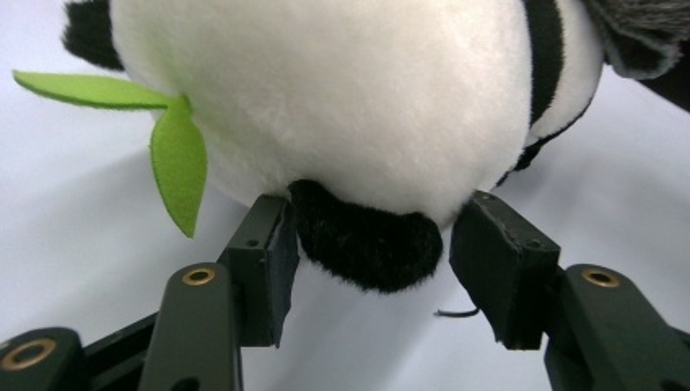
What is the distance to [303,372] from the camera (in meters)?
0.13

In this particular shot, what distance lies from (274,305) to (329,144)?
4.3 cm

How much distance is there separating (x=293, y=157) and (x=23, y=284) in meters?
0.11

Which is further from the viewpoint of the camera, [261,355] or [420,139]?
[261,355]

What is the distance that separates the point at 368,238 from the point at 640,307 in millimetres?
59

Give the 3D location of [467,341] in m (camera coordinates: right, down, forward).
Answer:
(0.056, 0.066, 0.161)

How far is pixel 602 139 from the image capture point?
311 mm

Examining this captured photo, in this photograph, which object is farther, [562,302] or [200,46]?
[200,46]

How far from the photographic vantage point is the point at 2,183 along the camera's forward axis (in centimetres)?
14.1

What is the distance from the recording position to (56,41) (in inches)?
7.60

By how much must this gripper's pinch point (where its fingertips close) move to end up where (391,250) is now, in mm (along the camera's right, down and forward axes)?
(4, 8, -11)

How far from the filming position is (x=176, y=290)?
6.4 cm

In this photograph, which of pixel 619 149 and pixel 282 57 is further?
pixel 619 149

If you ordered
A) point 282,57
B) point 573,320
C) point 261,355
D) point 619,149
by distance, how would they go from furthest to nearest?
point 619,149 > point 261,355 > point 282,57 > point 573,320

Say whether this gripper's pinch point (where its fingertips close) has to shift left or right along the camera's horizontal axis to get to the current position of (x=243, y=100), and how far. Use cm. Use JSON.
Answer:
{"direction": "left", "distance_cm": 3.5}

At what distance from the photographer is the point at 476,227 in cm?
8.6

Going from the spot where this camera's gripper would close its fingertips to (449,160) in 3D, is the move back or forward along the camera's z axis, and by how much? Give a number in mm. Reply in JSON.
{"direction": "back", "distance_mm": 25}

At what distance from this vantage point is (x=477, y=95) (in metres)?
0.10

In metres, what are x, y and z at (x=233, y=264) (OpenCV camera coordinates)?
(-0.023, 0.014, 0.072)

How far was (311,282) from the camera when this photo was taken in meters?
0.15

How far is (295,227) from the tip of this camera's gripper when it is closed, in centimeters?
2.9

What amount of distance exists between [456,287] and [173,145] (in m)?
0.14

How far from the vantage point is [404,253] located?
10.2cm

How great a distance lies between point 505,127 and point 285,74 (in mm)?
68

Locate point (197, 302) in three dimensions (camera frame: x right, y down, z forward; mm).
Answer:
(-25, 18, 61)

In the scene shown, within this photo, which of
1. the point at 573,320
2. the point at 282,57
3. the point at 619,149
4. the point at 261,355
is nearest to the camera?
the point at 573,320

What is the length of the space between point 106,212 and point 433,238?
5.34 inches
